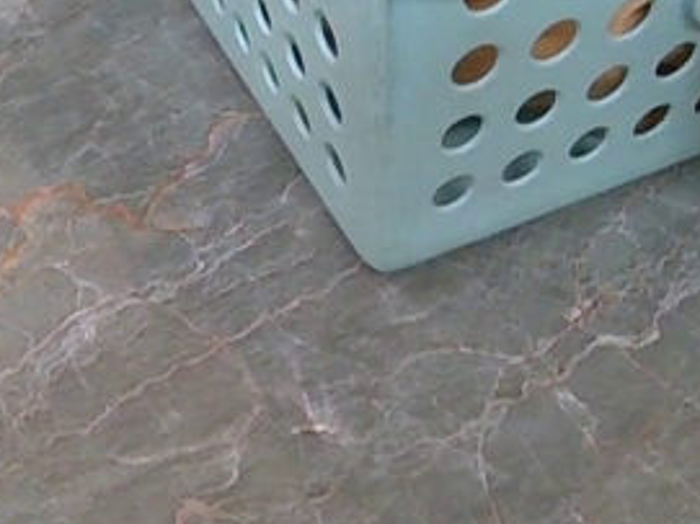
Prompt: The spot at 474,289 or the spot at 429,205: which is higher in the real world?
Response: the spot at 429,205

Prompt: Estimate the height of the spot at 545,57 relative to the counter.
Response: ~2.1 inches

